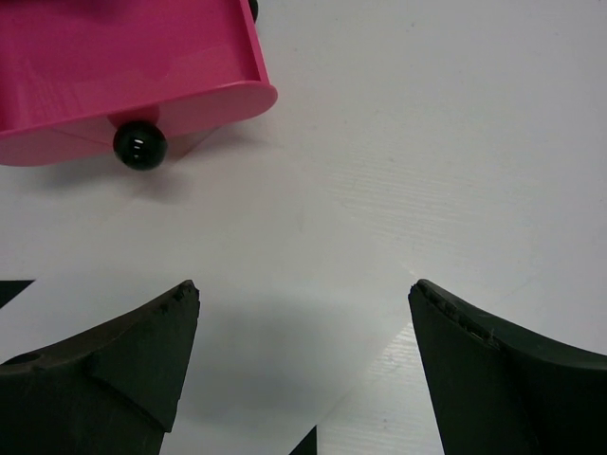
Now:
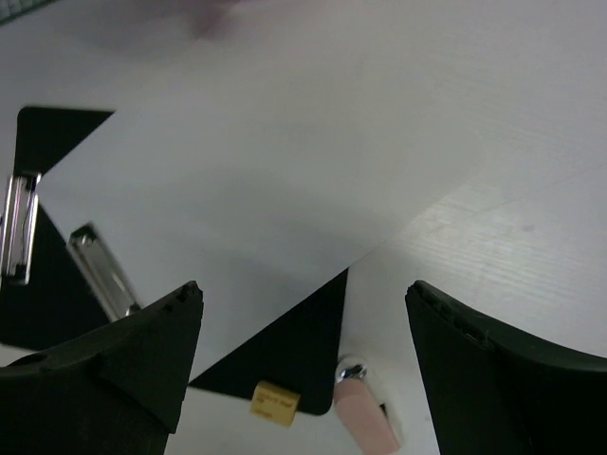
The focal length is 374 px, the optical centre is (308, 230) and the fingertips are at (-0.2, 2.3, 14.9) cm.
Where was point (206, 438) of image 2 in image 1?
out of view
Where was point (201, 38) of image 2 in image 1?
[137, 198]
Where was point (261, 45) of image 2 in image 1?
[200, 204]
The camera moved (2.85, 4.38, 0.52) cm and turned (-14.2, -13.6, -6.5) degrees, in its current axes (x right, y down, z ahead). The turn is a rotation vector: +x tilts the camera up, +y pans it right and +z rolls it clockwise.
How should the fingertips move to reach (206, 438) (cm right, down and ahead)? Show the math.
In image 1: out of view, so can't triangulate
Estimated depth ≈ 28.9 cm
Right of the camera ≈ -8.0 cm
Down from the camera ≈ 16.3 cm
From the fingertips = (right, down, depth) - fingertips = (-8.0, 16.3, 28.9) - (-0.2, 2.3, 14.9) = (-7.8, 14.0, 14.0) cm
Between the fingers? no
